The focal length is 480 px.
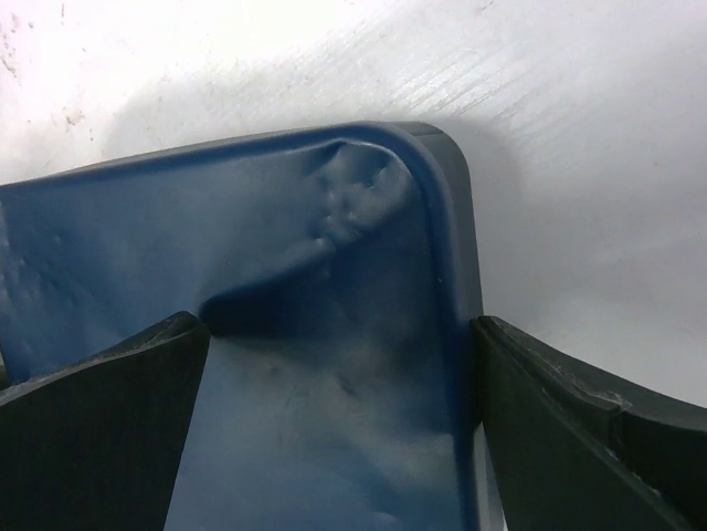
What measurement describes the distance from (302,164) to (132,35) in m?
0.14

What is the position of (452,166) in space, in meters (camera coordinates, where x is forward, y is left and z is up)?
(0.138, -0.028, 0.028)

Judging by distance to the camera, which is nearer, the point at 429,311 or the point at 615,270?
the point at 429,311

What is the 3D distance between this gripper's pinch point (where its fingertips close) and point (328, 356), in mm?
17

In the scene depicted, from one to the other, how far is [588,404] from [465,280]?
0.167 feet

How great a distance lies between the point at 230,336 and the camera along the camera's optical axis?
0.14 m

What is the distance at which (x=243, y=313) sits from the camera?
0.14 meters

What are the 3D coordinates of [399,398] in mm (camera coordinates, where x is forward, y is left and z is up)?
(129, -12, -36)

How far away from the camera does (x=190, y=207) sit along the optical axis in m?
0.14

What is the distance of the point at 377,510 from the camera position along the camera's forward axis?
14.1 cm

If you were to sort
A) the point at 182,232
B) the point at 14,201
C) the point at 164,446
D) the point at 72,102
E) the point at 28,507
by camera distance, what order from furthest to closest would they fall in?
the point at 72,102 > the point at 14,201 > the point at 182,232 > the point at 164,446 > the point at 28,507

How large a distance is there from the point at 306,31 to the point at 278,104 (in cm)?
2.9

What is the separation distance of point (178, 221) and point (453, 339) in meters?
0.09

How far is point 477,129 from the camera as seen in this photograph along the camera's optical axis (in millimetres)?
162

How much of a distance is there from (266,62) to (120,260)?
0.310 feet

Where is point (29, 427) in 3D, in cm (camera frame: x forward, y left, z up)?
(6.6, 4.6, -2.3)

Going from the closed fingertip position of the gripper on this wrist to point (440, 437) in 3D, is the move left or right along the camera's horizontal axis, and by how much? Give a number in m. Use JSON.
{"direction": "right", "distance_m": 0.029}

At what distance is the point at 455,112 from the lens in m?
0.16

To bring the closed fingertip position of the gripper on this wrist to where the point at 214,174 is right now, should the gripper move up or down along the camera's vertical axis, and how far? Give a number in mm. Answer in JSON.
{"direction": "up", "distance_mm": 43}

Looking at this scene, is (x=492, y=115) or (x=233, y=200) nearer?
(x=233, y=200)

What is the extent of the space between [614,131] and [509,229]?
43 millimetres

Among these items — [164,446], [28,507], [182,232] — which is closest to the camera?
[28,507]

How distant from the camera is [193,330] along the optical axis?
135 mm

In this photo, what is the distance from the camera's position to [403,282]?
121 millimetres

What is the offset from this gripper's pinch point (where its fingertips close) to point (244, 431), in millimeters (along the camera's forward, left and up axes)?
(3, 29, -35)

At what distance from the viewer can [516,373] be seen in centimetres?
10.9

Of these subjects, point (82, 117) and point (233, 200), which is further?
point (82, 117)
